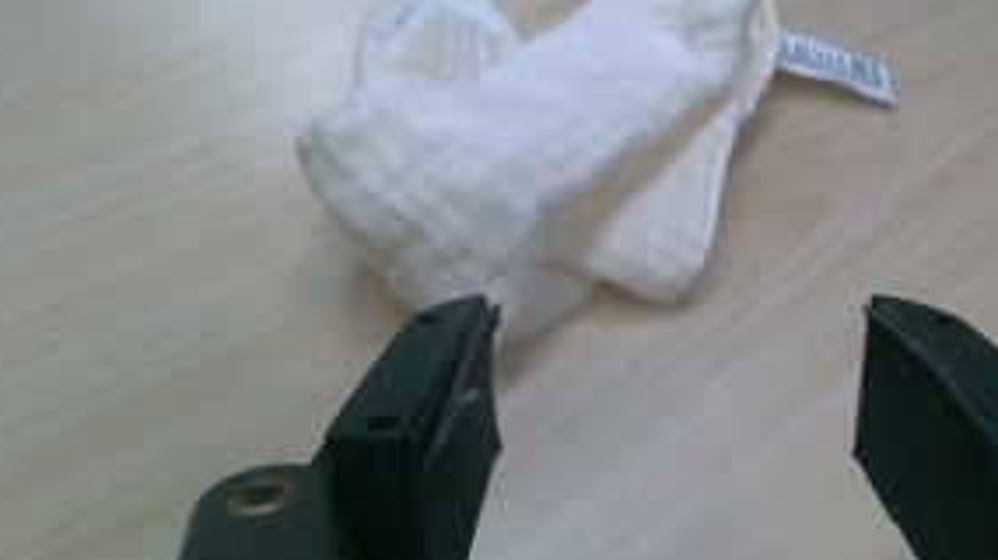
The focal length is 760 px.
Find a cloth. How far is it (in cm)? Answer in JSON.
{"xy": [548, 148], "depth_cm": 19.9}
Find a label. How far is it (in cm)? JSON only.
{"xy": [831, 64], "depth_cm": 29.6}
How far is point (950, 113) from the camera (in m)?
0.290
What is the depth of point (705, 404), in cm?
20.6
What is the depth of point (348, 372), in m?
0.202
